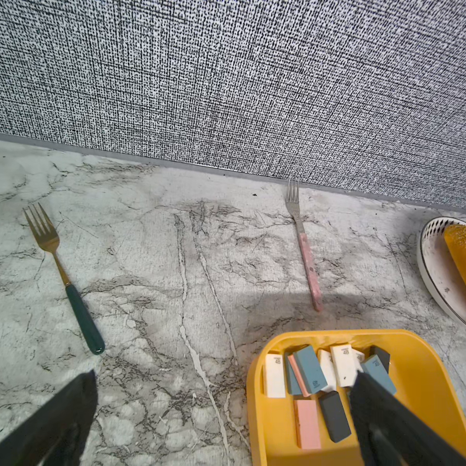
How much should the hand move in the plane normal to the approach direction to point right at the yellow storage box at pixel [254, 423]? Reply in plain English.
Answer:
Move 4 centimeters to the right and 18 centimeters down.
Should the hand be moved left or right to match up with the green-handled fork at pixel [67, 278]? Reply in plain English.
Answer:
The answer is left.
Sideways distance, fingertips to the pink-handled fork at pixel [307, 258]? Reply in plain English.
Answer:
It comes to 14 centimeters to the right.
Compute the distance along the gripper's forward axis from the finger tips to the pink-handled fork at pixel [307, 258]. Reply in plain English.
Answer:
28 centimeters ahead.
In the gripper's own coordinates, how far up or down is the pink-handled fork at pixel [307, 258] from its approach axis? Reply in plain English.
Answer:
The gripper's vertical error to the pink-handled fork at pixel [307, 258], expressed in its own frame, is 12 centimeters down.
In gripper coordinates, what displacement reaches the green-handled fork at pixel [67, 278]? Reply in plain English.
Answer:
In the end effector's own frame, reaching the green-handled fork at pixel [67, 278] takes a move of 18 centimeters to the left, 9 centimeters down and 19 centimeters forward.
